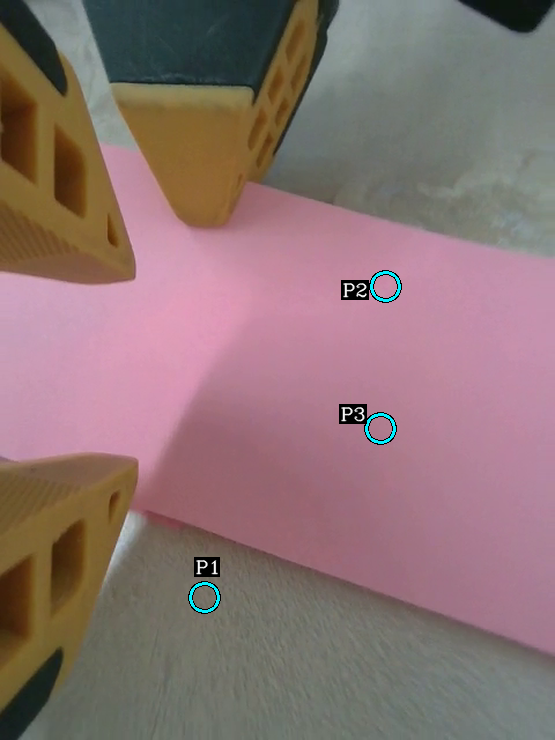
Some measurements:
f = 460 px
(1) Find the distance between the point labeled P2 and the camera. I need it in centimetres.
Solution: About 12.9 centimetres from the camera.
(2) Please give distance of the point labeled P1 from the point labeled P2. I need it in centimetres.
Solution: Around 9.1 centimetres.
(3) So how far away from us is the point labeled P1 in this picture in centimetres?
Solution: Looks like 9.0 centimetres.
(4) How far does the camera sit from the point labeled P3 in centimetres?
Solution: Approximately 10.5 centimetres.
